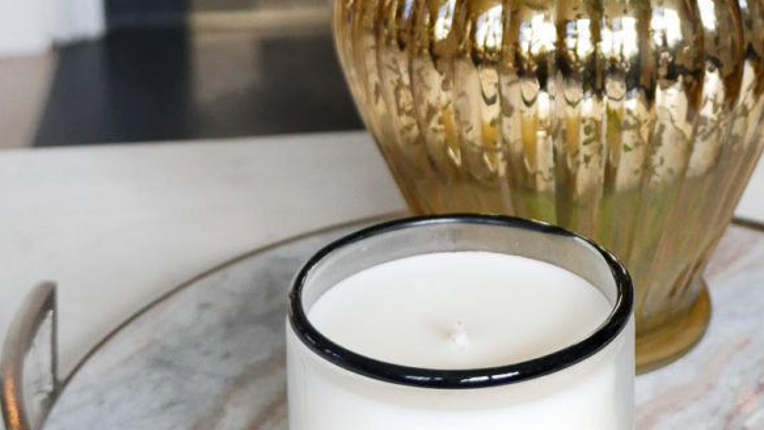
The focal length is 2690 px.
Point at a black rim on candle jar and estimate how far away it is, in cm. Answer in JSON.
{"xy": [443, 241], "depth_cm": 87.1}
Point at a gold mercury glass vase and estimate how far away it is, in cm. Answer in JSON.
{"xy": [578, 43], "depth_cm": 94.9}
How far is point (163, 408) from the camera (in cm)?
98.2
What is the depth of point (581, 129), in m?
0.958
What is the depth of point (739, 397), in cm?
99.5
